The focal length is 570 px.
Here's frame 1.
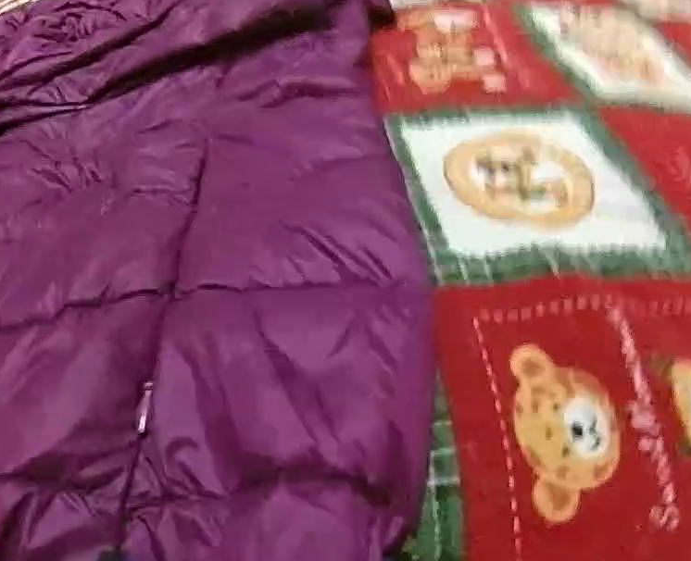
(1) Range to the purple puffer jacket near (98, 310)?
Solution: Approx. 143 millimetres
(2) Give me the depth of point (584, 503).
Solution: Approx. 113 millimetres
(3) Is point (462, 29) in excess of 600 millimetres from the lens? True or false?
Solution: False
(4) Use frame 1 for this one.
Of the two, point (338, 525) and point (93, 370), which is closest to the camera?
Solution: Point (338, 525)
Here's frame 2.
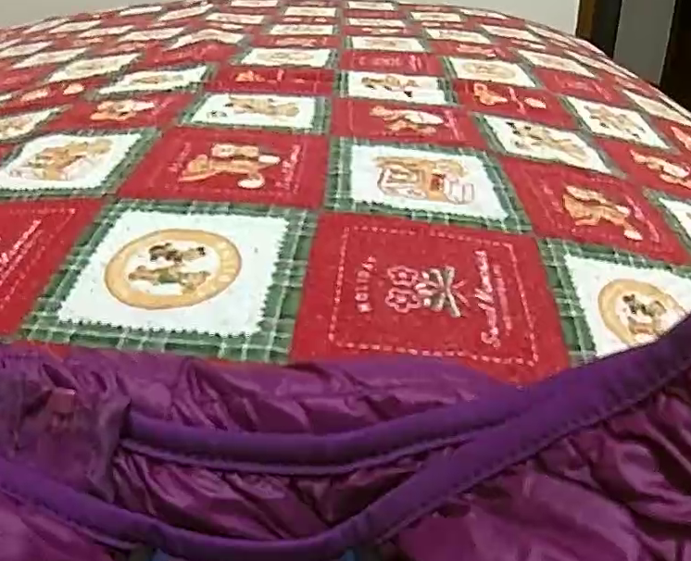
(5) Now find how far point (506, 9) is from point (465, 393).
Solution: Approx. 2053 millimetres
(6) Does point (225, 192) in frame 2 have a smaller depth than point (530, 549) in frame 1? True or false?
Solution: False
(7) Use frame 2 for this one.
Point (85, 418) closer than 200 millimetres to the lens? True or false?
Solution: True
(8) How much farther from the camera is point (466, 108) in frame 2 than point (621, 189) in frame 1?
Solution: 226 millimetres
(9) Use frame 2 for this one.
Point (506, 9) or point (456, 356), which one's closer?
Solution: Point (456, 356)
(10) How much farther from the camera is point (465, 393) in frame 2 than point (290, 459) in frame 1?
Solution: 25 millimetres
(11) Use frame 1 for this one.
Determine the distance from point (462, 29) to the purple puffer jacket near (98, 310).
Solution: Approx. 243 millimetres
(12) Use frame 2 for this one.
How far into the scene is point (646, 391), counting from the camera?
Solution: Approx. 114 millimetres
